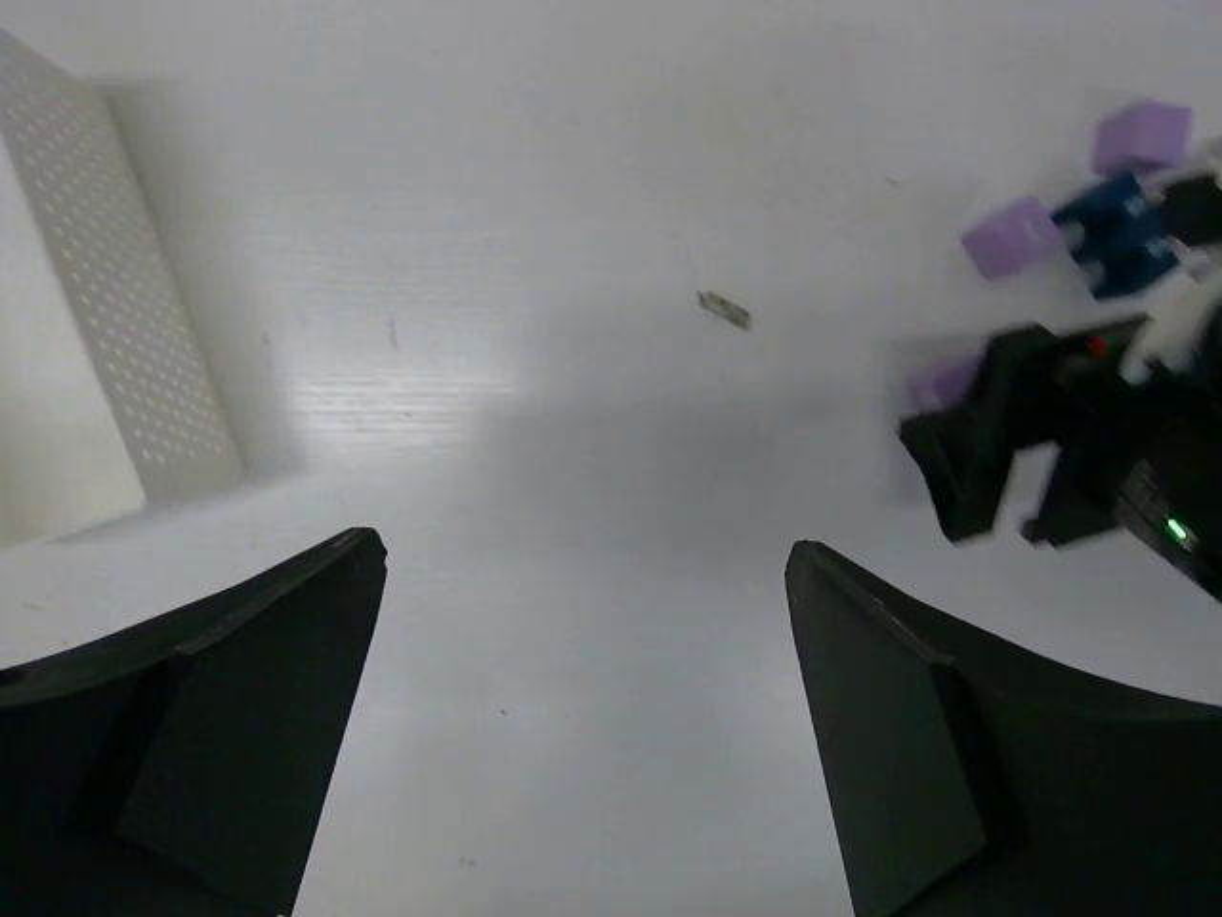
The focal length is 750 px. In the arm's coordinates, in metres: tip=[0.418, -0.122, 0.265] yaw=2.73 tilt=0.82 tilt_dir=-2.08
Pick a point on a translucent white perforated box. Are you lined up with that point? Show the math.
Translucent white perforated box: pixel (115, 325)
Spot straight below the gripper: (551, 465)
Offset right in the picture ≈ -0.182 m
Offset up in the picture ≈ 0.062 m
Picture right, in the arm's axes = (cos(yaw), sin(yaw)) = (cos(2.73), sin(2.73)) = (-0.916, 0.400)
Picture up, in the arm's axes = (-sin(yaw), cos(yaw)) = (-0.400, -0.916)
Move = offset right · picture right + offset up · picture up = -0.182 · (-0.916, 0.400) + 0.062 · (-0.400, -0.916) = (0.142, -0.130) m
Goal = tip + move = (0.418, -0.122) + (0.142, -0.130) = (0.560, -0.252) m
Distance to move = √(0.142² + (-0.130)²) = 0.193 m
Lined up (within 0.02 m)? 0.193 ≥ 0.02, so no
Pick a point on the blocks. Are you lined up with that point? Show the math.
Blocks: pixel (1009, 237)
Spot straight below the gripper: (551, 465)
Offset right in the picture ≈ 0.231 m
Offset up in the picture ≈ 0.120 m
Picture right, in the arm's axes = (cos(yaw), sin(yaw)) = (cos(2.73), sin(2.73)) = (-0.916, 0.400)
Picture up, in the arm's axes = (-sin(yaw), cos(yaw)) = (-0.400, -0.916)
Move = offset right · picture right + offset up · picture up = 0.231 · (-0.916, 0.400) + 0.120 · (-0.400, -0.916) = (-0.260, -0.018) m
Goal = tip + move = (0.418, -0.122) + (-0.260, -0.018) = (0.158, -0.140) m
Distance to move = √((-0.260)² + (-0.018)²) = 0.261 m
Lined up (within 0.02 m)? 0.261 ≥ 0.02, so no
